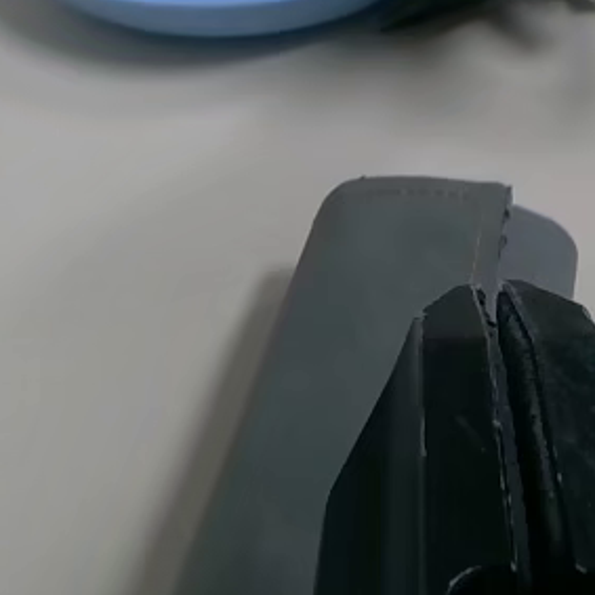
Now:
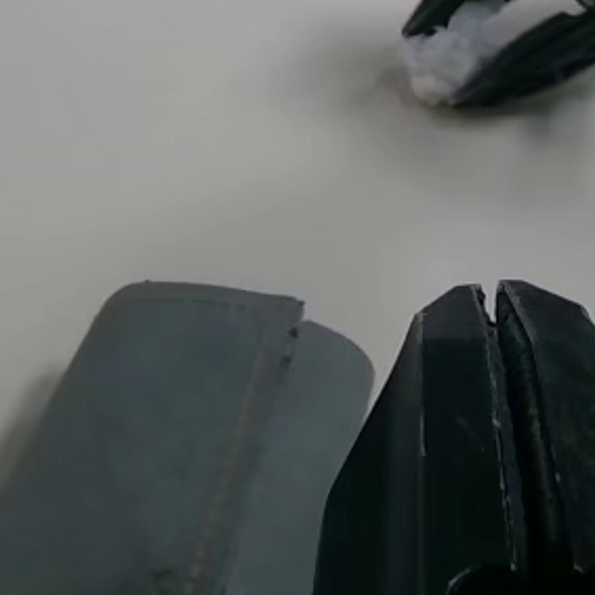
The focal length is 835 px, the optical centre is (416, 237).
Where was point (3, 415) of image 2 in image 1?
[240, 308]
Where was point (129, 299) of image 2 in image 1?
[347, 195]
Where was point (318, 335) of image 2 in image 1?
[528, 217]
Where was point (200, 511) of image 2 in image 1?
hidden
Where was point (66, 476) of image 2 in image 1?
[317, 350]
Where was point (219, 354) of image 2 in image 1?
[439, 238]
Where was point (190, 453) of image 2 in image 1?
hidden
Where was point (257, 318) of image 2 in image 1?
[470, 204]
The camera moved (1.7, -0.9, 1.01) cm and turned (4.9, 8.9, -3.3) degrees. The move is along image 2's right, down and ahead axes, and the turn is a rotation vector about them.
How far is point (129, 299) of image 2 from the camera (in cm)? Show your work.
Same point in image 1: (347, 195)
Lens distortion: small
Without the rotation = (347, 195) rotated by (-4.9, -8.9, 3.3) degrees = (214, 259)
Shift in x = 214 - 129 = 85 px
Pixels from centre = 214 - 416 = -202 px
Depth = (focal length · move right - pixels from centre · move ahead) / shift = (835 · 1.7 - (-202) · 1.01) / 85 = (1419.5 - (-204.02)) / 85 = 1623.52 / 85 = 19.1 cm
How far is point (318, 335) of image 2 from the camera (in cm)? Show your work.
Same point in image 1: (528, 217)
Lens distortion: small
Without the rotation = (528, 217) rotated by (-4.9, -8.9, 3.3) degrees = (397, 291)
Shift in x = 397 - 318 = 79 px
Pixels from centre = 397 - 416 = -19 px
Depth = (focal length · move right - pixels from centre · move ahead) / shift = (835 · 1.7 - (-19) · 1.01) / 79 = (1419.5 - (-19.19)) / 79 = 1438.69 / 79 = 18.2 cm
